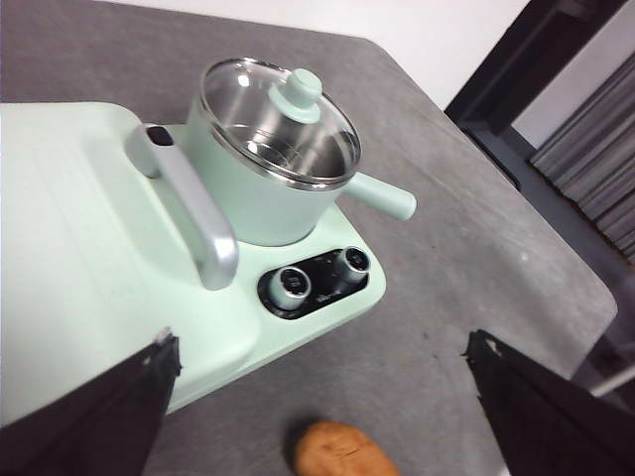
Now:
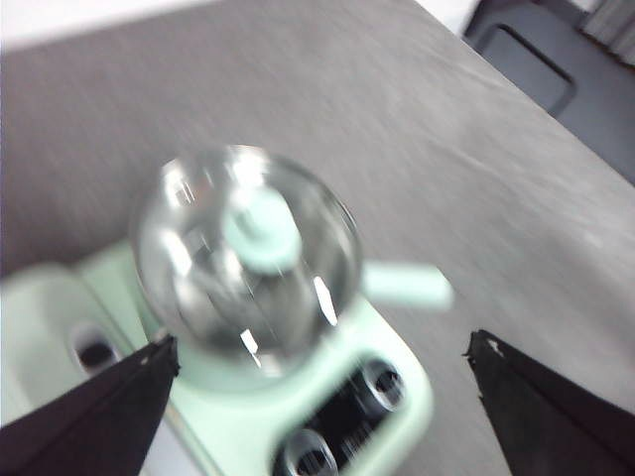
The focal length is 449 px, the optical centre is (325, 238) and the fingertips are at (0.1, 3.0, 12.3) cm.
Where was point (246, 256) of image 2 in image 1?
[281, 108]
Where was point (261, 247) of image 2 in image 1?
[294, 105]
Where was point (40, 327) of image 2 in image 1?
[106, 130]
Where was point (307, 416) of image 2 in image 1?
[292, 261]
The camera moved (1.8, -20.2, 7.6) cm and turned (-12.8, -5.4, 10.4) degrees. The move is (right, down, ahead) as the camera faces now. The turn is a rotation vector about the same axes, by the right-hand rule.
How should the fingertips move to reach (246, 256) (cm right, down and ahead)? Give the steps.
In image 1: (281, 108)
Lens distortion: small
With the camera's turn undone = (281, 108) rotated by (12.8, 5.4, -10.4) degrees = (287, -1)
Disparity in y = -1 − 256 = -257 px
Pixels from centre = -1 − 238 = -239 px
Depth = (focal length × move down − pixels from centre × move ahead) ÷ disparity = (449 × (-20.2) − (-239) × 7.6) ÷ (-257) = (-9069.8 − (-1816.4)) ÷ (-257) = -7253.4 ÷ (-257) = 28.2 cm
Right of the camera = (x − centre x) × depth ÷ focal length = (246 − 325) × 28.2 ÷ 449 = -5.0 cm
Down from the camera = (y − centre y) × depth ÷ focal length = (256 − 238) × 28.2 ÷ 449 = 1.1 cm
From the fingertips = (right, down, depth) − fingertips = (-5.0, 1.1, 28.2) − (0.1, 3.0, 12.3) = (-5.1, -1.9, 15.9) cm
Would the fingertips close on that exact spot? no
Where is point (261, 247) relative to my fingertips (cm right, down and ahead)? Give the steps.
In image 1: (294, 105)
Lens distortion: small
With the camera's turn undone = (294, 105) rotated by (12.8, 5.4, -10.4) degrees = (300, -8)
Disparity in y = -8 − 247 = -255 px
Pixels from centre = -8 − 238 = -246 px
Depth = (focal length × move down − pixels from centre × move ahead) ÷ disparity = (449 × (-20.2) − (-246) × 7.6) ÷ (-255) = (-9069.8 − (-1869.6)) ÷ (-255) = -7200.2 ÷ (-255) = 28.2 cm
Right of the camera = (x − centre x) × depth ÷ focal length = (261 − 325) × 28.2 ÷ 449 = -4.0 cm
Down from the camera = (y − centre y) × depth ÷ focal length = (247 − 238) × 28.2 ÷ 449 = 0.6 cm
From the fingertips = (right, down, depth) − fingertips = (-4.0, 0.6, 28.2) − (0.1, 3.0, 12.3) = (-4.1, -2.4, 15.9) cm
Would the fingertips close on that exact spot? no
